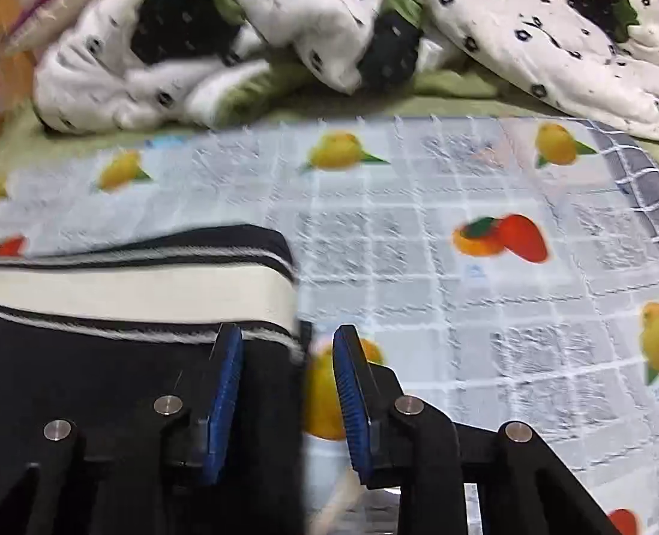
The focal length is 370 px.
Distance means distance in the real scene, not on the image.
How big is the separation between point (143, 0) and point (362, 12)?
29.4 centimetres

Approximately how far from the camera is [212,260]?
156 mm

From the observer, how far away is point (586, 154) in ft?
1.024

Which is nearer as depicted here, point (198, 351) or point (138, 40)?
point (198, 351)

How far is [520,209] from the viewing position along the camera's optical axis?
281mm

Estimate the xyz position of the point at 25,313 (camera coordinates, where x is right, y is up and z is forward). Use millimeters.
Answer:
(-181, -32, 167)

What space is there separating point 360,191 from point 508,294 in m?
0.149

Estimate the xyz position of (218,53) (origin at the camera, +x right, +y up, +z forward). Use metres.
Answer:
(-0.128, 0.258, 0.377)

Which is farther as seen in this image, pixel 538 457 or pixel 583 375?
pixel 583 375

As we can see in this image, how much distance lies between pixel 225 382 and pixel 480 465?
65 millimetres

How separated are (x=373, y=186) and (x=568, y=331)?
0.195 m

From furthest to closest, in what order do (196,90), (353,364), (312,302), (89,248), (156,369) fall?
(196,90) > (89,248) > (312,302) > (156,369) > (353,364)

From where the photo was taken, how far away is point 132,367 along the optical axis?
0.139 m

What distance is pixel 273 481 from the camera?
112 millimetres

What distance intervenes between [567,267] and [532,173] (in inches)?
4.59

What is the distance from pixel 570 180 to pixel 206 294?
33.9 centimetres

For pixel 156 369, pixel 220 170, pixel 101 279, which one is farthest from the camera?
pixel 220 170

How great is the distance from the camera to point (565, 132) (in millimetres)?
330

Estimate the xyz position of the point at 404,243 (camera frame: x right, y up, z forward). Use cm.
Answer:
(5.5, 1.7, 26.4)

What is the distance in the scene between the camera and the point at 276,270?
16.0 centimetres

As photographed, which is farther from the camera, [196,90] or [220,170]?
[196,90]

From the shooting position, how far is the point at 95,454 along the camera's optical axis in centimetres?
6.0

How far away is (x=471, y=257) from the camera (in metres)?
0.251
